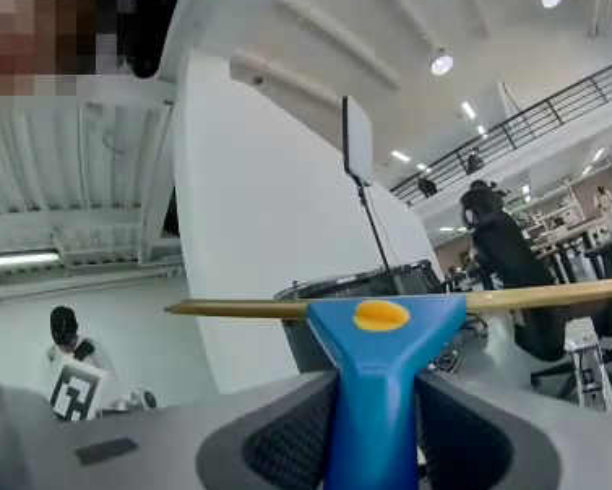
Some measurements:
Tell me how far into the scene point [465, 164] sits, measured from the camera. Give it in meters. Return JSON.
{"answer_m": 5.579}
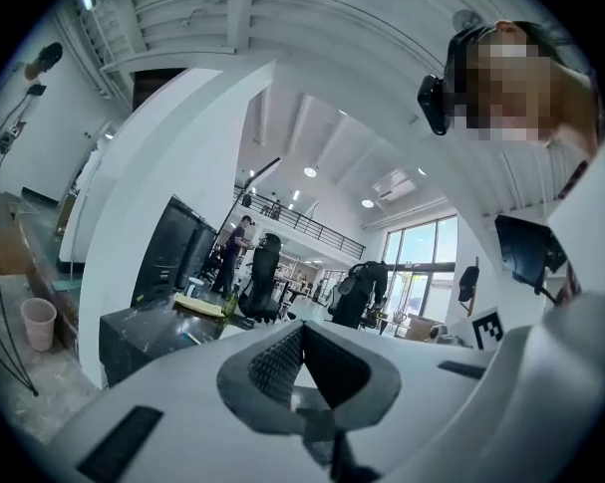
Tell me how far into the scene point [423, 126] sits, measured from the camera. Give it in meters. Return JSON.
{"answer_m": 0.999}
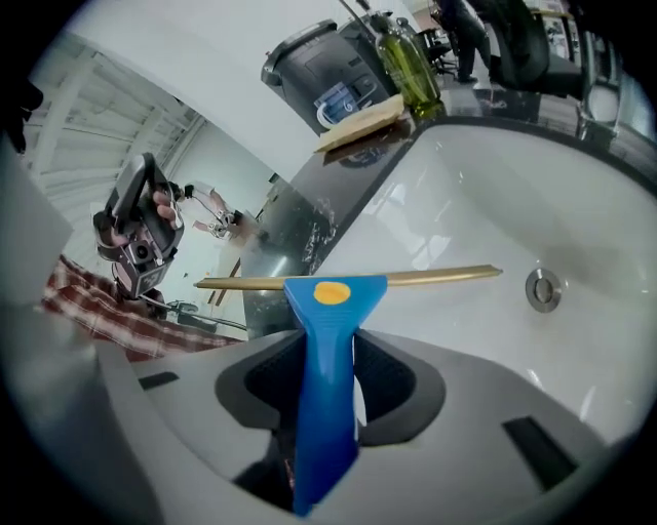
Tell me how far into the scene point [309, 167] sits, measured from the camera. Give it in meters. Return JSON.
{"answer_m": 0.334}
